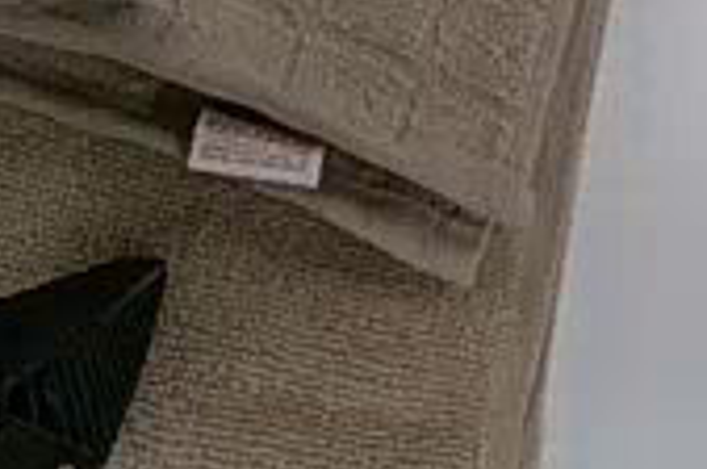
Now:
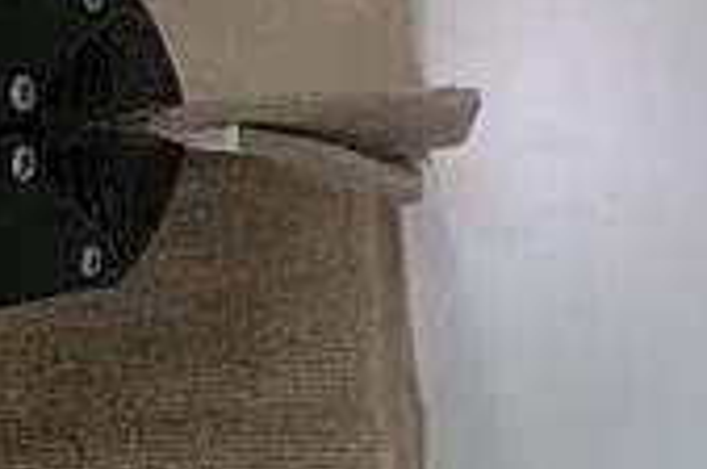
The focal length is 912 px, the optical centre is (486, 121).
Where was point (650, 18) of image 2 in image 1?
out of view
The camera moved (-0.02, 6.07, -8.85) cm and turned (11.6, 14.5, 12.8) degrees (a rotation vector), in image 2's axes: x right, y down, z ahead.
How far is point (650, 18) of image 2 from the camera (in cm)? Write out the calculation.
Same point in image 1: out of view, so can't triangulate
Estimated depth ≈ 41.2 cm
